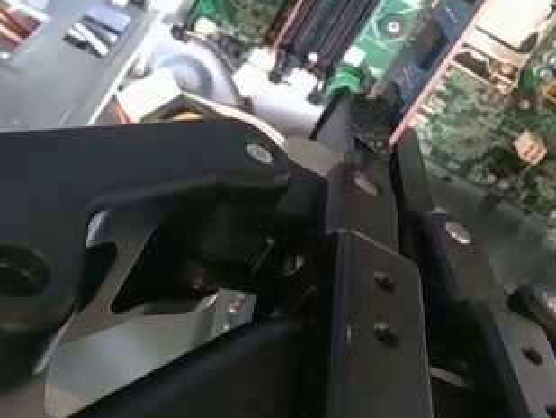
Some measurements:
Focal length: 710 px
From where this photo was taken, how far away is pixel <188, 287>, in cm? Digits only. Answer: 10.8
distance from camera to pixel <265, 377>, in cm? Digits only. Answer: 8.1
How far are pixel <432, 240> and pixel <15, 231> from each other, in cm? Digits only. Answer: 6.8
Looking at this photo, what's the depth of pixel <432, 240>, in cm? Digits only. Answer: 11.9
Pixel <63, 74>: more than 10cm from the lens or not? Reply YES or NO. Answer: YES
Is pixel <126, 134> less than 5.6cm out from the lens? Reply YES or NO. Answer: NO
